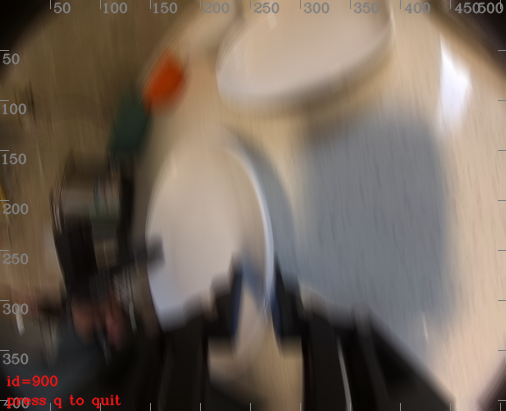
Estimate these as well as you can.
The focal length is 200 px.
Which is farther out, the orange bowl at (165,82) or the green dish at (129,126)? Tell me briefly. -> Farther: the green dish
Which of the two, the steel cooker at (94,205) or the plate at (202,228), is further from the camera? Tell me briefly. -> The steel cooker is the more distant one.
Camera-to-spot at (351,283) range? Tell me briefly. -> About 0.088 m.
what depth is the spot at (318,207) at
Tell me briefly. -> It's roughly 0.107 m from the lens.
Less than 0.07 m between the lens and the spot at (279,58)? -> nope
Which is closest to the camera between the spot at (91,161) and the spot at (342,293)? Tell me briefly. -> The closer one is the spot at (342,293).
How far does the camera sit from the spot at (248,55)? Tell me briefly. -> Somewhere near 0.152 m.
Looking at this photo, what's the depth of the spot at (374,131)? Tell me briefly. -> 0.084 m.
